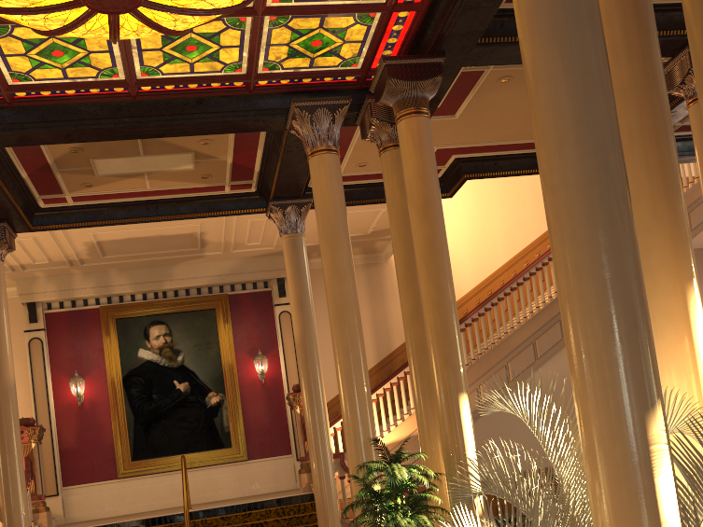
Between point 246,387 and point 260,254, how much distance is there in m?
2.71

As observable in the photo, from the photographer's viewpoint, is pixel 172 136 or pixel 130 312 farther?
pixel 130 312

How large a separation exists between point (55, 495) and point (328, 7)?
1119 centimetres

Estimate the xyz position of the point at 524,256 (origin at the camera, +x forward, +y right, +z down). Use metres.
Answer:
(18.51, 3.90, -0.15)

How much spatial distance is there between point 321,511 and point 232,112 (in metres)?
5.62

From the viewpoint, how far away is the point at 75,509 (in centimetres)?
1524

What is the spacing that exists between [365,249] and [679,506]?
1445 centimetres

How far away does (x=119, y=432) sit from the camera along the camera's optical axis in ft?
51.7

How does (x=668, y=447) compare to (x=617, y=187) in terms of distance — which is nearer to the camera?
(x=668, y=447)

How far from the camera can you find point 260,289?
55.8 ft

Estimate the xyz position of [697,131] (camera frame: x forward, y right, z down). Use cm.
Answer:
(935, 385, -145)

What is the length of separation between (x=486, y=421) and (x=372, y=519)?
6.34 m

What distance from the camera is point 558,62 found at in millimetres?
3486

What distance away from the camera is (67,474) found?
50.6 ft

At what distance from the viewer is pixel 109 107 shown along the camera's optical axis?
9.20 m

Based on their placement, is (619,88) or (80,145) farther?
(80,145)

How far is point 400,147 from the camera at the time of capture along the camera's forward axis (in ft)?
28.7

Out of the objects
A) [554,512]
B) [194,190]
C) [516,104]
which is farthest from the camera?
[194,190]

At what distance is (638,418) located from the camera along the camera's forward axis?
3.12m

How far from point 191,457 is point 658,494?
1384cm

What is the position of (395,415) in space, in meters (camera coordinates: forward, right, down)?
(16.25, 0.94, 3.08)

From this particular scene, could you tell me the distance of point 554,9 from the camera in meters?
3.53

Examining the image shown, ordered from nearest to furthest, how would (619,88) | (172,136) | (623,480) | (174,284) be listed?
(623,480), (619,88), (172,136), (174,284)
